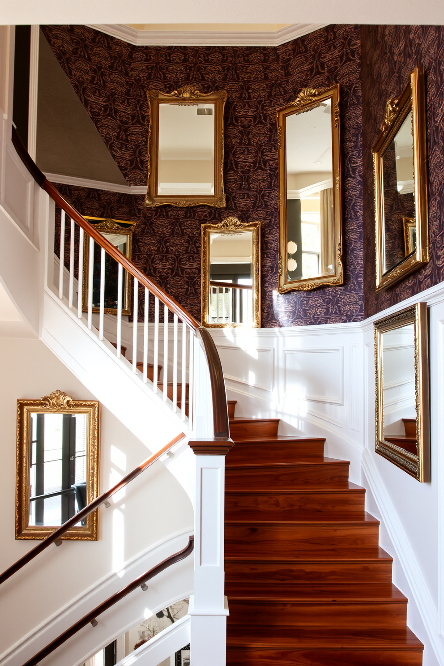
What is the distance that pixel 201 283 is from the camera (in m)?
4.68

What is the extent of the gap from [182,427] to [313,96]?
3.20 m

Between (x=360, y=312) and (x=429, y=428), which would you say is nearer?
(x=429, y=428)

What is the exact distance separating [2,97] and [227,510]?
293 cm

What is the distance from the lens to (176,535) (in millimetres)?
4215

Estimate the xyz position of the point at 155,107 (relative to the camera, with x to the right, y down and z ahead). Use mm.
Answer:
(-666, -2278, 4738)

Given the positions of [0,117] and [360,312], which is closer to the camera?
[0,117]

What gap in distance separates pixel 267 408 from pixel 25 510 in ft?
7.80

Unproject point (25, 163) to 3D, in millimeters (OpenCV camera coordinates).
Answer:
(-1273, -1101, 3045)

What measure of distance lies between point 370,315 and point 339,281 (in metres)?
0.54

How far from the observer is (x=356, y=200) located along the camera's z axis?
3910mm

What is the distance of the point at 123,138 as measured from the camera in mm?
4758

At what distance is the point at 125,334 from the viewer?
4.65m

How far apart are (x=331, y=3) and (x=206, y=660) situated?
2591mm

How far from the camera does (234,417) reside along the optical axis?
4309 mm

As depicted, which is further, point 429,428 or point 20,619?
point 20,619

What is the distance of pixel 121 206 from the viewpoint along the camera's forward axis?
4.76 metres

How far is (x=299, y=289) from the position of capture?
4.22 meters

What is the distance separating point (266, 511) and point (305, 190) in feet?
9.08

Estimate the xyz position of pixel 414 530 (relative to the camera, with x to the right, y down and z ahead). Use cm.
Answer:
(101, 104, 246)

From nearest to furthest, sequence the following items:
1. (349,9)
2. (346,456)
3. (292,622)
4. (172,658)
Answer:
(349,9) < (292,622) < (346,456) < (172,658)

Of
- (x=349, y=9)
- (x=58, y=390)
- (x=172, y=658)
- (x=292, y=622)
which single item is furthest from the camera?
(x=172, y=658)

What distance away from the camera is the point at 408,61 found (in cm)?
257
